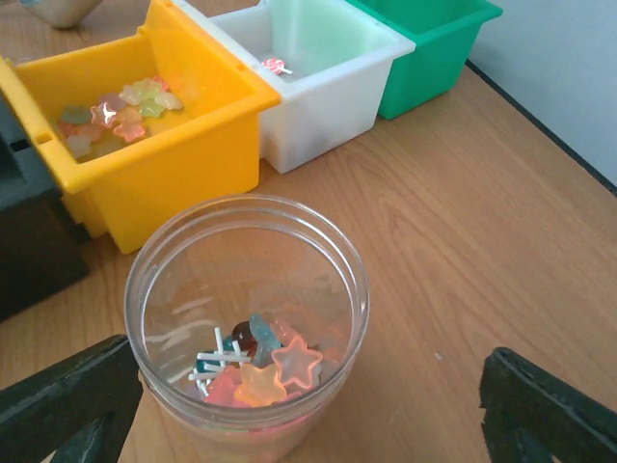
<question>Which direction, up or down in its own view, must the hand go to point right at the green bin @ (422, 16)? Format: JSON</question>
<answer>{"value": "up"}</answer>
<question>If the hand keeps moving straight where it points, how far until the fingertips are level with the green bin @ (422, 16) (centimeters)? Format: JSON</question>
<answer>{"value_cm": 35}</answer>
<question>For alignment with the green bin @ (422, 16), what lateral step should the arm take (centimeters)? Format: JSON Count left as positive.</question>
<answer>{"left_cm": -10}</answer>
